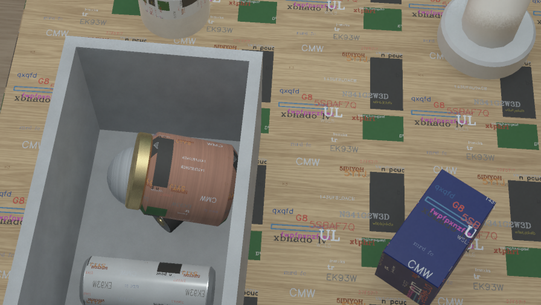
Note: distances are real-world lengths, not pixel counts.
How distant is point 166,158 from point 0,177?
251 mm

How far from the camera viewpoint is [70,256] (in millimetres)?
957

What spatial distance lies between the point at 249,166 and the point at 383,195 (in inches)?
9.23

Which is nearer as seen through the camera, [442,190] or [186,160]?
[186,160]

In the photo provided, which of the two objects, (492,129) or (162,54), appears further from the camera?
(492,129)

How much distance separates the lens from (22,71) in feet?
3.57

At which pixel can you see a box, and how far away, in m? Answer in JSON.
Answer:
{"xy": [433, 238], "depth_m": 0.924}

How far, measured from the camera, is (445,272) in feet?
2.98

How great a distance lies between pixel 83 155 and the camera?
3.195 ft

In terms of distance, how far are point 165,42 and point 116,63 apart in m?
0.20

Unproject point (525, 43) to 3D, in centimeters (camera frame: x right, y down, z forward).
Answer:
(30.7, -13.1, 108.2)

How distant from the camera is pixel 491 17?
103.0cm

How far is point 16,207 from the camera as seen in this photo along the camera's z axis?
3.291 feet

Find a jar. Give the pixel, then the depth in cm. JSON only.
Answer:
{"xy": [182, 178], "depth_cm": 87.6}

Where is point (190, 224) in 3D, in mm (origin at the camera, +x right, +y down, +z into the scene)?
(-89, 79, 995)

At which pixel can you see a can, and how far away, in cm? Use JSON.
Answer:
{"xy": [145, 282], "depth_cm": 90.6}

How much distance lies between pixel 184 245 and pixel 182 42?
0.891ft

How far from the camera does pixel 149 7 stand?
1.07 m

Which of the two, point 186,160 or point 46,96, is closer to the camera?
point 186,160

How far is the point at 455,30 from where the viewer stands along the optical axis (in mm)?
1089
